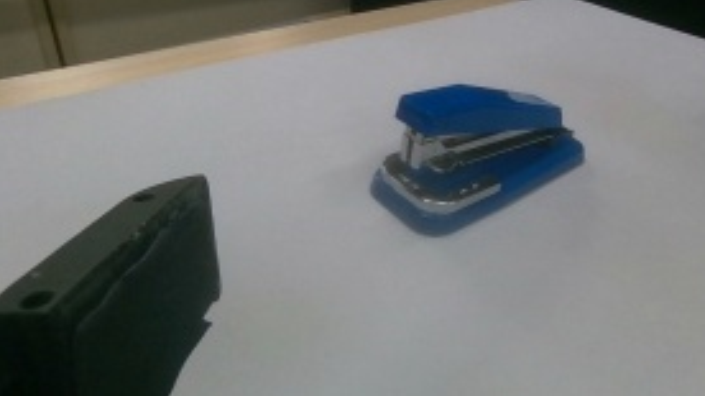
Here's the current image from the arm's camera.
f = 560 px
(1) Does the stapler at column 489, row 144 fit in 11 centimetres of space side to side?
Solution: yes
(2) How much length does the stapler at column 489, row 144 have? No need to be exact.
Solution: 11 centimetres
